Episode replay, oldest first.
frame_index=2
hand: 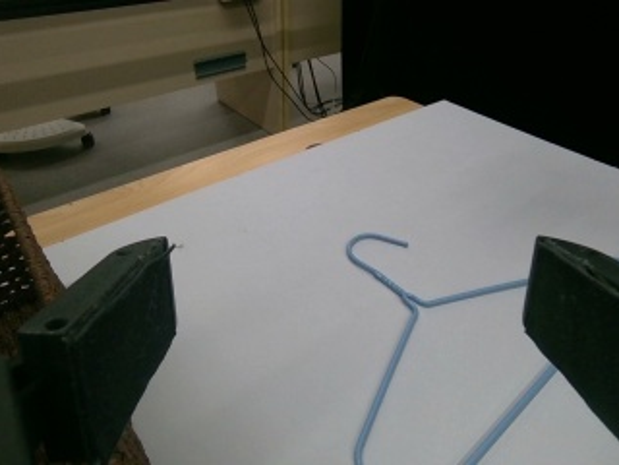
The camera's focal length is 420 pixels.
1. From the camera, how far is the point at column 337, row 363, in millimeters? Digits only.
303
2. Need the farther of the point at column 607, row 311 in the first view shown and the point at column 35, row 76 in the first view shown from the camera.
point at column 35, row 76 in the first view shown
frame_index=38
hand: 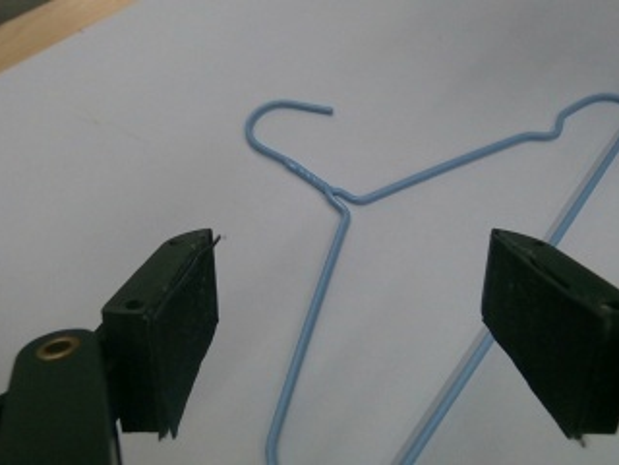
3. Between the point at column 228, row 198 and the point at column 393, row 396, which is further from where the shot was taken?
point at column 228, row 198
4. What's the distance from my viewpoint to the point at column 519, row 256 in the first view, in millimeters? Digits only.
400
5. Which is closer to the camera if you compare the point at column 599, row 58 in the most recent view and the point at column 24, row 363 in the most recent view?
point at column 24, row 363 in the most recent view
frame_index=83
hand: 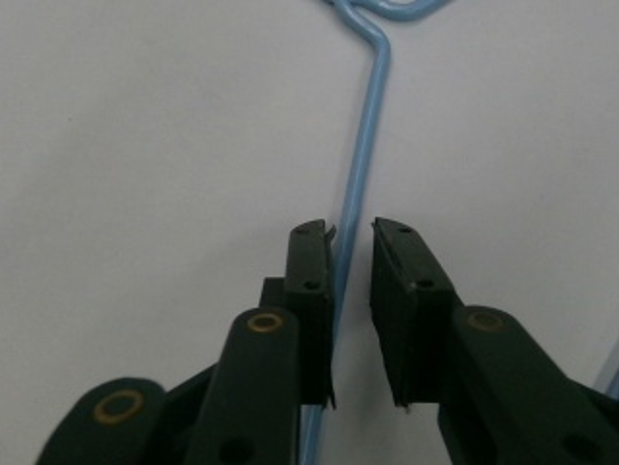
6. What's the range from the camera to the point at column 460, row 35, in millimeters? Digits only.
117
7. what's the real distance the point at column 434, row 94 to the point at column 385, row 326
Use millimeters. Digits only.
68
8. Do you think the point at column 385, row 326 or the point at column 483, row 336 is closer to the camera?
point at column 483, row 336
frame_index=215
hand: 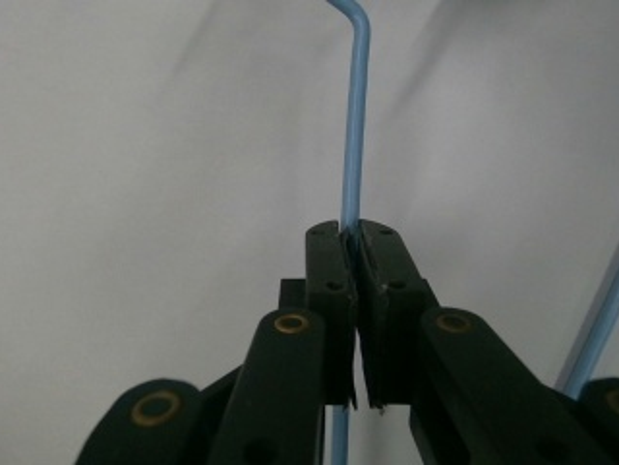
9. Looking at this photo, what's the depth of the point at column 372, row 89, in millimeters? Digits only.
143
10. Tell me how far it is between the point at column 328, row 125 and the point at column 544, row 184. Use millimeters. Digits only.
71
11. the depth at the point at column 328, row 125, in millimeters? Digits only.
146
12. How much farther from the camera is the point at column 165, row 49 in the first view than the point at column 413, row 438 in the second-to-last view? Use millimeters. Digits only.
1268
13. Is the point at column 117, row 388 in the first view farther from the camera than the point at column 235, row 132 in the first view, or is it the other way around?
point at column 235, row 132 in the first view
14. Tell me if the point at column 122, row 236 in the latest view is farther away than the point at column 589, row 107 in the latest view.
yes
